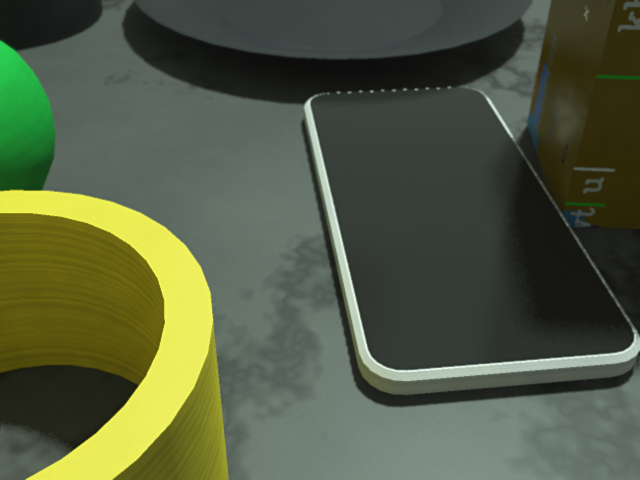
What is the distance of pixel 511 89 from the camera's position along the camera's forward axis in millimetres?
327

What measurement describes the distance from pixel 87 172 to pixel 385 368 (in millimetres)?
140

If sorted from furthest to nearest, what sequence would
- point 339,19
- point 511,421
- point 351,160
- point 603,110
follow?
point 339,19 → point 351,160 → point 603,110 → point 511,421

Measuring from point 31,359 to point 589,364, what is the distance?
14.1cm

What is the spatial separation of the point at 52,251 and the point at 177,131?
0.420ft

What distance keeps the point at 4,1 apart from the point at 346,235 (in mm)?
210

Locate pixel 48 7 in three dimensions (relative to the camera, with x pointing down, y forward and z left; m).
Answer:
(-0.105, 0.350, 0.123)

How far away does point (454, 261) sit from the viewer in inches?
8.72

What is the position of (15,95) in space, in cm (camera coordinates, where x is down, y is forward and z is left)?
(-4.0, 21.2, 8.4)

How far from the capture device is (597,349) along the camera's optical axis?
7.64 inches

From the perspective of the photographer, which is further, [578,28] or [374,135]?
[374,135]

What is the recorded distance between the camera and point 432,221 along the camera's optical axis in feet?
0.777

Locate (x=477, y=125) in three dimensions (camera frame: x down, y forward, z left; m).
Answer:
(-0.042, 0.285, -0.058)

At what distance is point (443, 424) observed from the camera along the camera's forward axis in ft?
0.607

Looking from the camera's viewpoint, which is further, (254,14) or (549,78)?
(254,14)

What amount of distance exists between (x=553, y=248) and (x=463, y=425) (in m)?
0.068

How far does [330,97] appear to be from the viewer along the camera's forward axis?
30.2 centimetres

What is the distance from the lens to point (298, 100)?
31.7 centimetres

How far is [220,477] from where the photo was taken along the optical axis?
15.8 cm

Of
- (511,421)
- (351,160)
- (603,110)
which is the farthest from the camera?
(351,160)

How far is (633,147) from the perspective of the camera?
0.230 meters

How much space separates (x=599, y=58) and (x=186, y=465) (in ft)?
0.516
